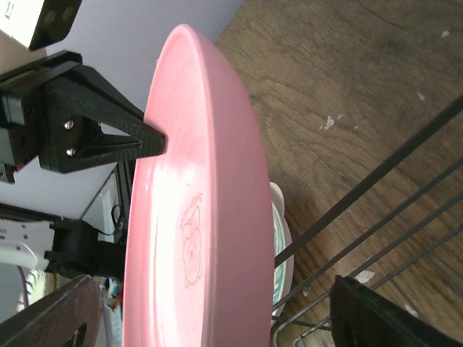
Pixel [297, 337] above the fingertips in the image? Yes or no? No.
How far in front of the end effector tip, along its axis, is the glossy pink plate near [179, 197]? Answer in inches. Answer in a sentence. The forward distance from the fingertips along the approach axis to the glossy pink plate near [179, 197] is 3.9 in.
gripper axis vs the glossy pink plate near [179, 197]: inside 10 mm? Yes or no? No.
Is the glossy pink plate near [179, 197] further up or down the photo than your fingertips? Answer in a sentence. In the photo, the glossy pink plate near [179, 197] appears further up.
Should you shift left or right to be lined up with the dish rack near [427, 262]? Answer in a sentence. Relative to the gripper, the dish rack near [427, 262] is on the right.
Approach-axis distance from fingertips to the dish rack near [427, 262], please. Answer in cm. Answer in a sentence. The approach depth from the fingertips to the dish rack near [427, 262] is about 11.3 cm.
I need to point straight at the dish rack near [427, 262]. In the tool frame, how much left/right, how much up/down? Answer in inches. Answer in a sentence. In the tool frame, pointing the fingers straight at the dish rack near [427, 262] calls for a shift of 6.4 in right and 3.1 in down.
